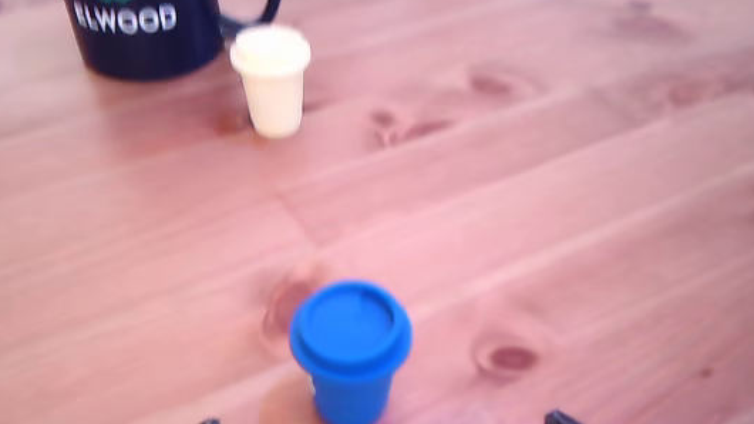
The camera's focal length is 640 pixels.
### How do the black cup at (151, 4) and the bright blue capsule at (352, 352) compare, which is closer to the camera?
The bright blue capsule is closest.

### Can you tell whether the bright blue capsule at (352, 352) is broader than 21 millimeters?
Yep

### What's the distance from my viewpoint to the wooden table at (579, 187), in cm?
Around 29.7 centimeters.

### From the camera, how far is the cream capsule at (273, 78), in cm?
Around 29.4 centimeters.

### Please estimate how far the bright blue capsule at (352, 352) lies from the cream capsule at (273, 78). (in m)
The distance is about 0.165 meters.

